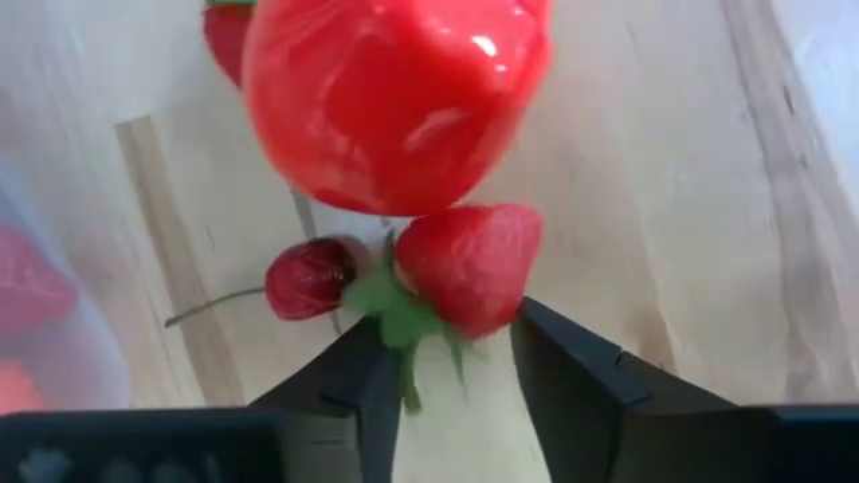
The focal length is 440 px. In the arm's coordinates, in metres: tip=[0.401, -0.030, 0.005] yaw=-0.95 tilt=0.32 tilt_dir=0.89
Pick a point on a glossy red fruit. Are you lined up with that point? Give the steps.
Glossy red fruit: at (466, 248)
Spot straight below the gripper: (470, 314)
Offset right in the image ≈ -0.001 m
Offset up in the image ≈ 0.017 m
Image right, in the arm's axes = (cos(yaw), sin(yaw)) = (cos(-0.95), sin(-0.95)) = (0.582, -0.813)
Image up, in the arm's axes = (-sin(yaw), cos(yaw)) = (0.813, 0.582)
Move = offset right × image right + offset up × image up = -0.001 × (0.582, -0.813) + 0.017 × (0.813, 0.582) = (0.013, 0.011) m
Target = tip + move = (0.401, -0.030) + (0.013, 0.011) = (0.414, -0.019) m
Length of the move = √(0.013² + 0.011²) = 0.017 m
Lined up (within 0.02 m)? 0.017 < 0.02, so yes
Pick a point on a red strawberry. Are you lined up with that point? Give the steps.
Red strawberry: at (228, 22)
Spot straight below the gripper: (470, 314)
Offset right in the image ≈ -0.055 m
Offset up in the image ≈ 0.068 m
Image right, in the arm's axes = (cos(yaw), sin(yaw)) = (cos(-0.95), sin(-0.95)) = (0.582, -0.813)
Image up, in the arm's axes = (-sin(yaw), cos(yaw)) = (0.813, 0.582)
Move = offset right × image right + offset up × image up = -0.055 × (0.582, -0.813) + 0.068 × (0.813, 0.582) = (0.023, 0.084) m
Target = tip + move = (0.401, -0.030) + (0.023, 0.084) = (0.424, 0.054) m
Length of the move = √(0.023² + 0.084²) = 0.087 m
Lined up (within 0.02 m)? 0.087 ≥ 0.02, so no
